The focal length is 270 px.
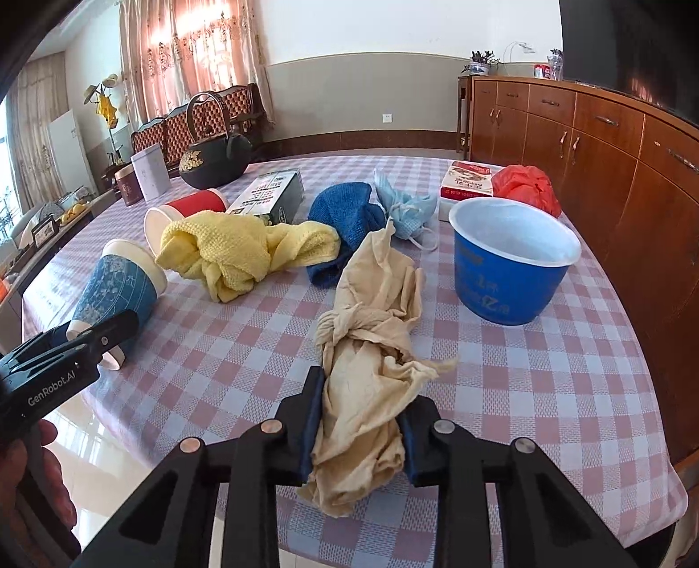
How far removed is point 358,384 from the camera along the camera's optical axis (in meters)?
0.094

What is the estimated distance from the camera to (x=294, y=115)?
7.186 ft

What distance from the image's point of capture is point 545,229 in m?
0.146

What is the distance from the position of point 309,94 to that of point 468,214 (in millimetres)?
2582

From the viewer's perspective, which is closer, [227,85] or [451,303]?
[451,303]

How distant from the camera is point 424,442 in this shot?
0.235 ft

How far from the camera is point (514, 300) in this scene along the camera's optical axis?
0.131 m

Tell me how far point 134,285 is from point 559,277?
0.273 meters

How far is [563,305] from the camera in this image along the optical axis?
5.95 inches

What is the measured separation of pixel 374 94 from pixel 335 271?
8.312 ft

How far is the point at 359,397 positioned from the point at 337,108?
2.649 metres

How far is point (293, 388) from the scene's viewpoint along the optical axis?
0.131m

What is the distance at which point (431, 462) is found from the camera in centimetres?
6.4

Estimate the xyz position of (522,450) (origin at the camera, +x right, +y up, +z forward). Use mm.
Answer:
(51, -48, 57)

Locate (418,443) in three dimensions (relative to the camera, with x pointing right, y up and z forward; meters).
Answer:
(0.021, -0.048, 0.071)

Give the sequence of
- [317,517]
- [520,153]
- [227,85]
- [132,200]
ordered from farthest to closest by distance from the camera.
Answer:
[227,85]
[520,153]
[132,200]
[317,517]

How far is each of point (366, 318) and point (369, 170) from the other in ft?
1.119

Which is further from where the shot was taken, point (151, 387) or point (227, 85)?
point (227, 85)

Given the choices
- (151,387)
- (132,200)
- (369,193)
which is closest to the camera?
(151,387)

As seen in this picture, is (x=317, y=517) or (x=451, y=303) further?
(x=451, y=303)

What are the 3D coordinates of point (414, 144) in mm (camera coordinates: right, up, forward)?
(609, 1348, 2327)

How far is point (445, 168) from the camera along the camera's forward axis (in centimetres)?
39.2

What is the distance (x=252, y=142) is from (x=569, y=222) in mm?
2392
